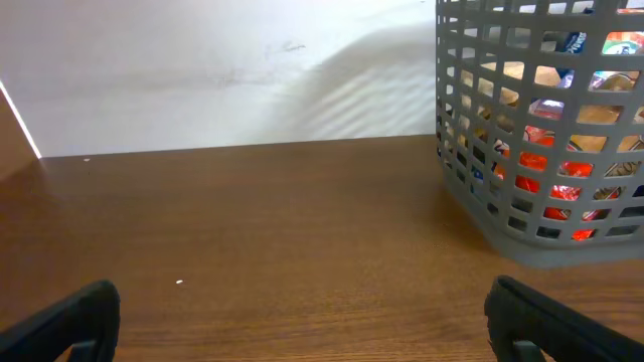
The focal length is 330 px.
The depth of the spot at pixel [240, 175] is 52.6 centimetres.
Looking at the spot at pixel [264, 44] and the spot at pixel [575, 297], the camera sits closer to the spot at pixel [575, 297].
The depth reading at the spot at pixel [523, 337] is 7.9 centimetres.
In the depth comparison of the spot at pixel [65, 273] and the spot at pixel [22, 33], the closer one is the spot at pixel [65, 273].
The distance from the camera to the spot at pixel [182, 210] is 44.8 centimetres.
